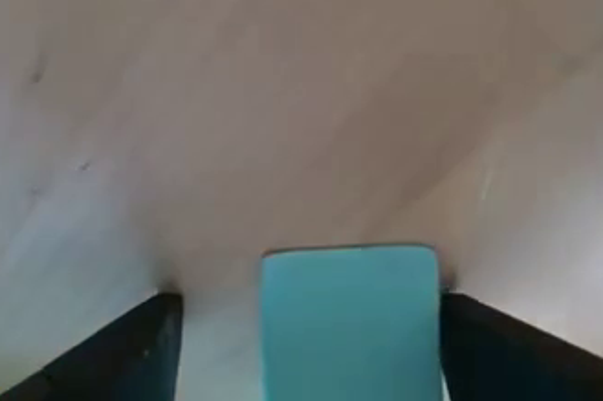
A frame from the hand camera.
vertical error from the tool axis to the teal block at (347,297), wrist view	Up by 12 millimetres.
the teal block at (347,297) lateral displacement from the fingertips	Right by 8 millimetres.
